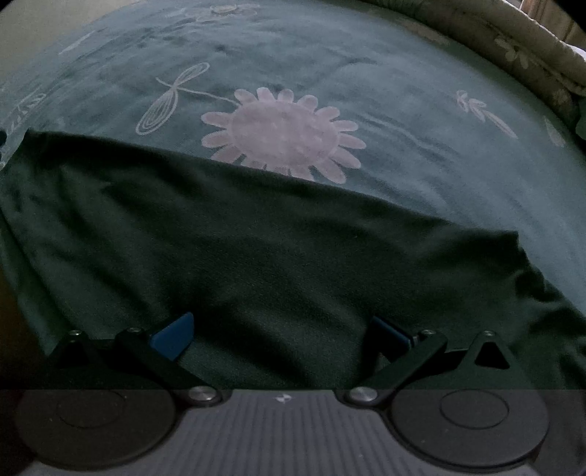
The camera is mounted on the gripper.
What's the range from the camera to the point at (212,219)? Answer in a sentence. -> The photo places the point at (212,219) at a depth of 0.168 m.
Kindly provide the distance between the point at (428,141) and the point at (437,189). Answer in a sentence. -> Measured point to point, the point at (428,141) and the point at (437,189) are 0.066 m apart.
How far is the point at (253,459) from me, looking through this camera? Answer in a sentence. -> The camera is separated from the point at (253,459) by 0.037 m.
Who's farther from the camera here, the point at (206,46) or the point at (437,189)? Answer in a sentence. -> Out of the point at (206,46) and the point at (437,189), the one further from the camera is the point at (206,46).
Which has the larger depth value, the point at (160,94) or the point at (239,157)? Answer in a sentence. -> Of the point at (160,94) and the point at (239,157), the one sitting further away is the point at (160,94).
